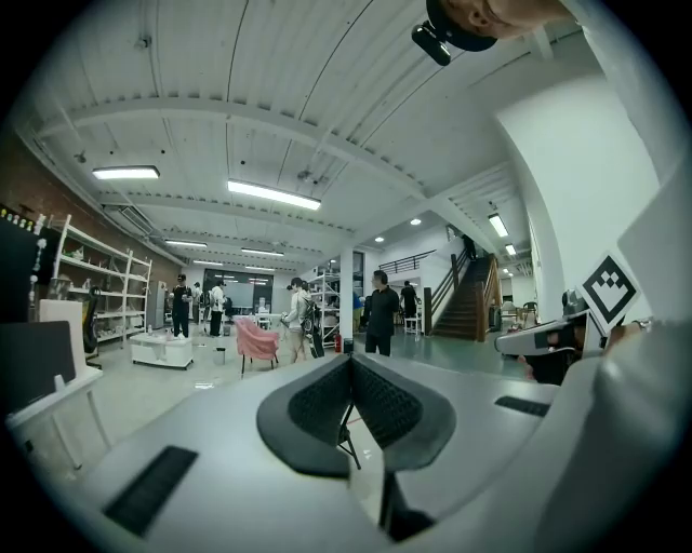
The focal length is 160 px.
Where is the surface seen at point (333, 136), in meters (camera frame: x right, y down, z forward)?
(-0.168, -1.392, 1.386)

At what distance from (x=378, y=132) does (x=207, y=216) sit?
12.012 feet

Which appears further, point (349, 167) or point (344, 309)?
point (344, 309)

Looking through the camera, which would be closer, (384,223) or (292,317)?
(292,317)

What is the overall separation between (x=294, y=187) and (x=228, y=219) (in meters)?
2.024

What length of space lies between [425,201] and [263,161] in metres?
2.314

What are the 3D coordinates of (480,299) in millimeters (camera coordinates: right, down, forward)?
(2740, 579, 2877)

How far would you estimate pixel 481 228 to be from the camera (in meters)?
3.277

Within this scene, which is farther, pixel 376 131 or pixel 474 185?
pixel 474 185

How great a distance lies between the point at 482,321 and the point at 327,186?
12.723 feet

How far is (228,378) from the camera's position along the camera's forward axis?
5.799 feet

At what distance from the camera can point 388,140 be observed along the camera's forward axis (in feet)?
4.839

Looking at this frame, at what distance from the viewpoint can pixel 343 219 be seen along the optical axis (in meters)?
3.322

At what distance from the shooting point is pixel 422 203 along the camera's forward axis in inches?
90.83

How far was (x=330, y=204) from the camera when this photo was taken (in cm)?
274.8

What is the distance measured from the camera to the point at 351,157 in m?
1.507

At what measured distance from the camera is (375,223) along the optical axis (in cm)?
323.6
